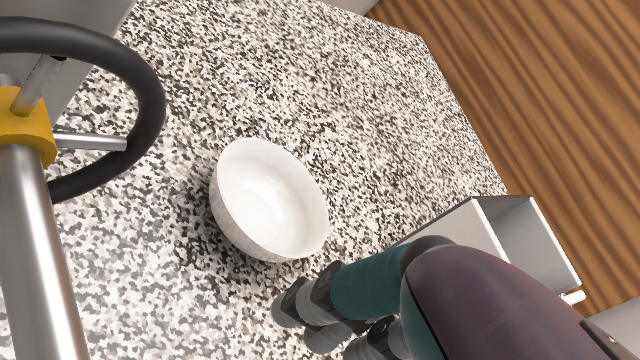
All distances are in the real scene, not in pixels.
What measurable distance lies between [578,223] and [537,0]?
0.728 meters

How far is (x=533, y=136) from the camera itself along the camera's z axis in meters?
1.909

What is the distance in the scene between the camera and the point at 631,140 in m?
1.714

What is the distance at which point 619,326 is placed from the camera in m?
1.898

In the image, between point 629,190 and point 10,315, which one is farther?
point 629,190

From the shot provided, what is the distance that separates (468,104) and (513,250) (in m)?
1.361

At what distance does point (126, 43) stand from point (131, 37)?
1.4 centimetres

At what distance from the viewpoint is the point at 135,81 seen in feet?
0.999

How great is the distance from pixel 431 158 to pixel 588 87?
108.1 cm

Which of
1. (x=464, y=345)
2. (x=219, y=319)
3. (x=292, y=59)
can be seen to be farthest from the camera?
(x=292, y=59)

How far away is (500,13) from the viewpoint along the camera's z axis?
6.522 ft

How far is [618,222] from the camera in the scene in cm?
173.6

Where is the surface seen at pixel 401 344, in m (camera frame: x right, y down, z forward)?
(0.028, 0.057, 0.204)

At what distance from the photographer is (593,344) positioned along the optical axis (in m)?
0.099

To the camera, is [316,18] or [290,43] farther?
[316,18]

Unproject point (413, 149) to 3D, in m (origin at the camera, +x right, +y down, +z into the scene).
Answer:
(0.149, -0.048, 0.933)

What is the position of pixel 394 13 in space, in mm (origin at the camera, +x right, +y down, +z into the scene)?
(289, -647, 2280)

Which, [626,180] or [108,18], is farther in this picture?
[626,180]

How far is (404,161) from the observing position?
893 millimetres

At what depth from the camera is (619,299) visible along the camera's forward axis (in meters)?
1.733

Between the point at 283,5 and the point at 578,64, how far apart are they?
4.121ft

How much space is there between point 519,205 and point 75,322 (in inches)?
24.71

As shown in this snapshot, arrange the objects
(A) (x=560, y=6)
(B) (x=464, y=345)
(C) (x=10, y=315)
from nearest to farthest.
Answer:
(B) (x=464, y=345) → (C) (x=10, y=315) → (A) (x=560, y=6)
